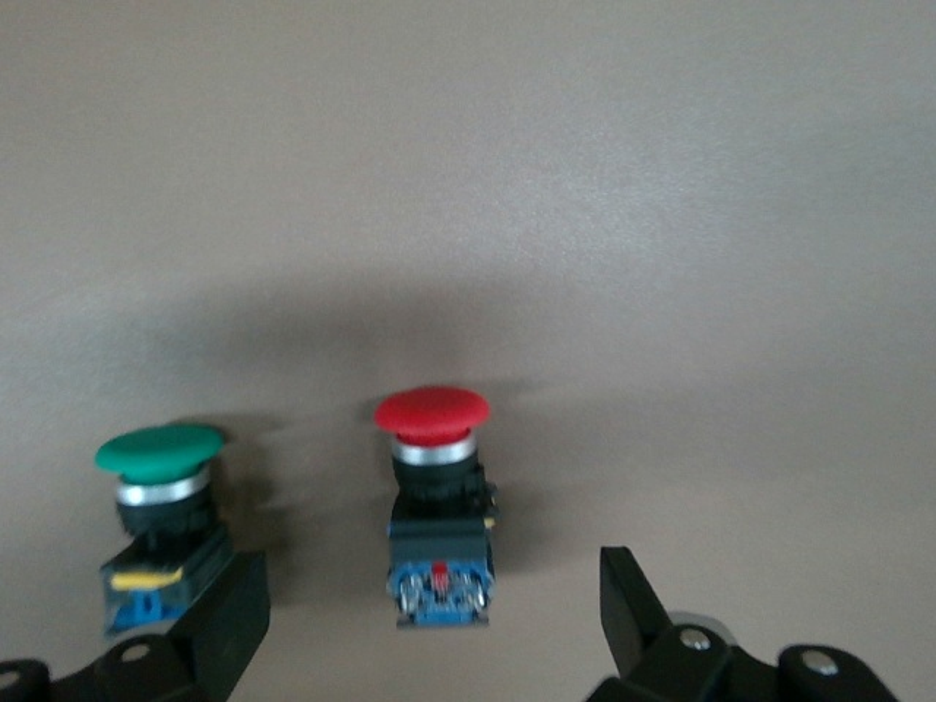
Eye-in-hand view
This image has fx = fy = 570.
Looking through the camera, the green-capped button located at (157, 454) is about 18.7 cm away.
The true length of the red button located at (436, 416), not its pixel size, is 3.8 cm.
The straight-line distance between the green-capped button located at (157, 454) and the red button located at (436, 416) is 9.4 cm.
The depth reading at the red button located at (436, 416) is 18.8 cm.
